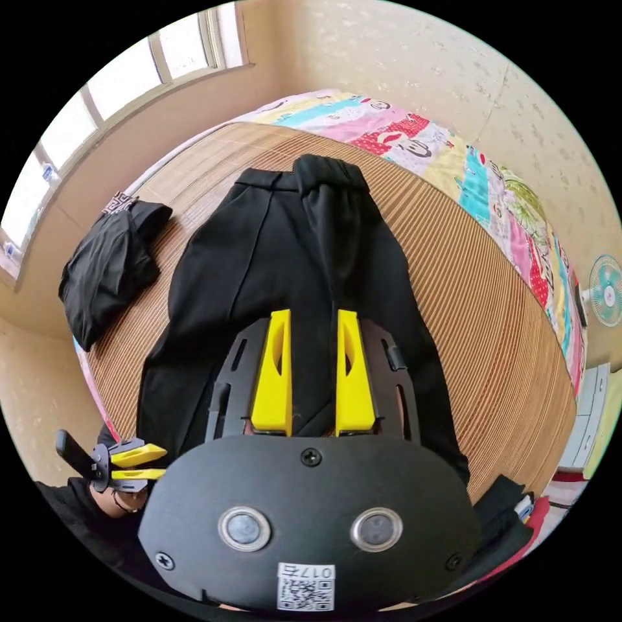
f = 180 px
Point (163, 397) is at a depth of 17.8 cm.
The depth of point (451, 339) is 21.2 cm.
Comparing point (463, 310) and point (417, 194), the more distant object is point (417, 194).
The segment joining point (163, 397) and point (195, 249) has a length of 20.4 cm.
Along the camera's viewing axis, point (278, 207) is 23.5 cm out.
Point (195, 249) lies at roughly 21.2 cm from the camera.
Point (321, 378) is at a depth of 18.8 cm.
A string stretched from point (451, 339) to point (321, 378) would measure 19.2 cm.
